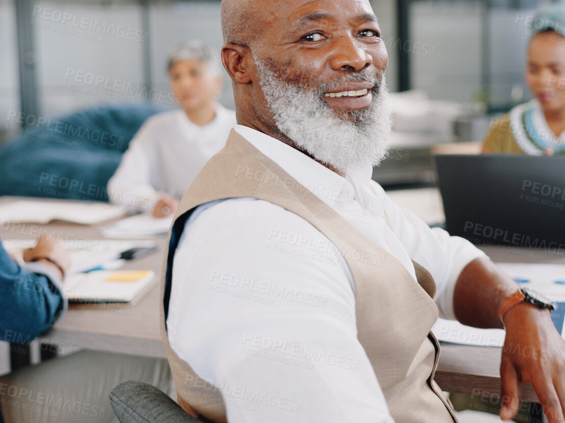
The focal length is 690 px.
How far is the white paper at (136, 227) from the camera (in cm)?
233.6
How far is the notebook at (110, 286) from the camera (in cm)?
164.0
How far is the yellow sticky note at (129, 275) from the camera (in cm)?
171.0
